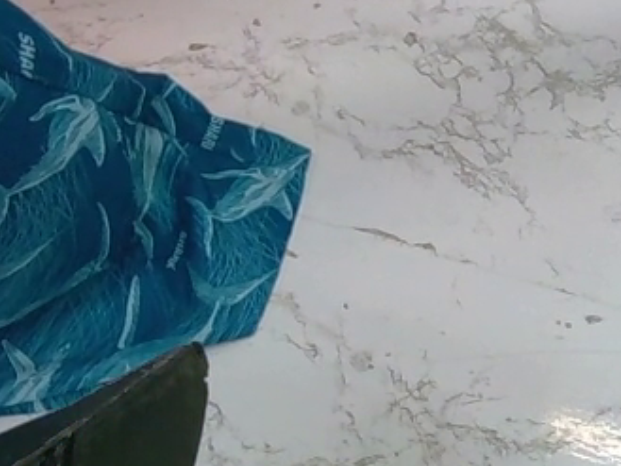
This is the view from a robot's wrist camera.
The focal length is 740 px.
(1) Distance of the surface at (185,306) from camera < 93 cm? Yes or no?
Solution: yes
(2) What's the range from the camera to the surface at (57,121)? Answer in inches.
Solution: Looks like 13.4 in.
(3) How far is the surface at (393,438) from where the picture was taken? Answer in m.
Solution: Its depth is about 0.410 m.
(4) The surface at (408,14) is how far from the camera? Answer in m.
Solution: I'd estimate 0.555 m.
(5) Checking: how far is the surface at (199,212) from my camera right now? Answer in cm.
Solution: Approximately 47.1 cm.
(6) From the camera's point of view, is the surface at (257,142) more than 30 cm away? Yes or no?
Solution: yes
